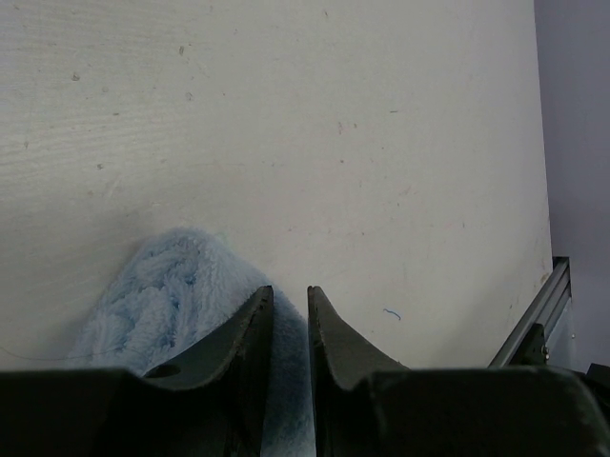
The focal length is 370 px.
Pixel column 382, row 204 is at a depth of 254 millimetres.
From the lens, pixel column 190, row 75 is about 156 millimetres away.
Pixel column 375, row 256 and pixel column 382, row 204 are 36 millimetres apart.
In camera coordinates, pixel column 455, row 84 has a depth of 335 millimetres.
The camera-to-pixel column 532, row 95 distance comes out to 504 millimetres.
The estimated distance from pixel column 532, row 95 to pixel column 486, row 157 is 200 millimetres.
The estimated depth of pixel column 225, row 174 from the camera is 168 millimetres.
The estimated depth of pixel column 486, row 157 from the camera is 387 millimetres.
